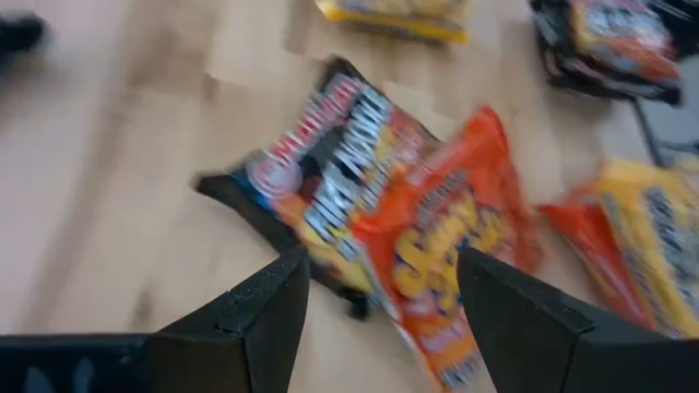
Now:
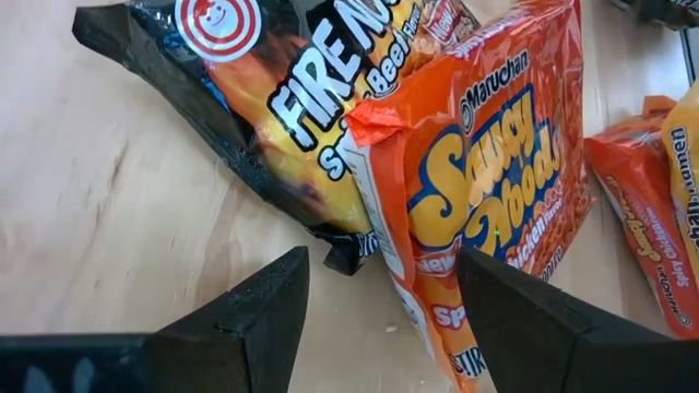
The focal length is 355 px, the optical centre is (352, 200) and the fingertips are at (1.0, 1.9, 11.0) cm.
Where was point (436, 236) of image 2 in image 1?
[413, 291]
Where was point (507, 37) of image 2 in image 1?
[446, 161]
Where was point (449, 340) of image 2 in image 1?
[433, 360]
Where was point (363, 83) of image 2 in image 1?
[360, 199]
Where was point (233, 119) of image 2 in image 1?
[283, 228]
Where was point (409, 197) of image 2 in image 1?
[388, 268]
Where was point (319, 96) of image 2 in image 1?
[333, 210]
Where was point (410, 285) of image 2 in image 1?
[401, 322]
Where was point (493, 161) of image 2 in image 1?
[445, 240]
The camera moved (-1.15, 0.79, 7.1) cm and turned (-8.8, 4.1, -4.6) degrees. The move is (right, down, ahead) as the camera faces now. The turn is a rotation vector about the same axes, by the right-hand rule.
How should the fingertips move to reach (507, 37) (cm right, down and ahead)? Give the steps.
Match in image 1: (446, 161)
Lens distortion: small
Without the rotation = (446, 161) rotated by (8.8, -4.1, 4.6) degrees = (426, 112)
Shift in x = 426 - 507 = -81 px
Pixels from centre = 426 - 352 = 74 px
Depth = (focal length * move right - pixels from centre * move ahead) / shift = (355 * (-1.15) - 74 * 7.1) / (-81) = (-408.25 - 525.4) / (-81) = -933.65 / (-81) = 11.5 cm
Right of the camera = (x - centre x) * depth / focal length = (507 - 352) * 11.5 / 355 = 5.0 cm
Down from the camera = (y - centre y) * depth / focal length = (37 - 200) * 11.5 / 355 = -5.3 cm
From the fingertips = (right, down, depth) - fingertips = (5.0, -5.3, 11.5) - (1.0, 1.9, 11.0) = (4.0, -7.2, 0.5) cm
Between the fingers? no
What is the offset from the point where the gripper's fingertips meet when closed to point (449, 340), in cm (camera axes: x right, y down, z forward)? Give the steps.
Match in image 1: (433, 360)
Lens distortion: small
Without the rotation = (433, 360) rotated by (8.8, -4.1, 4.6) degrees = (393, 301)
Shift in x = 393 - 449 = -56 px
Pixels from centre = 393 - 352 = 41 px
Depth = (focal length * move right - pixels from centre * move ahead) / shift = (355 * (-1.15) - 41 * 7.1) / (-56) = (-408.25 - 291.1) / (-56) = -699.35 / (-56) = 12.5 cm
Right of the camera = (x - centre x) * depth / focal length = (449 - 352) * 12.5 / 355 = 3.4 cm
Down from the camera = (y - centre y) * depth / focal length = (340 - 200) * 12.5 / 355 = 4.9 cm
From the fingertips = (right, down, depth) - fingertips = (3.4, 4.9, 12.5) - (1.0, 1.9, 11.0) = (2.4, 3.0, 1.5) cm
Between the fingers? no
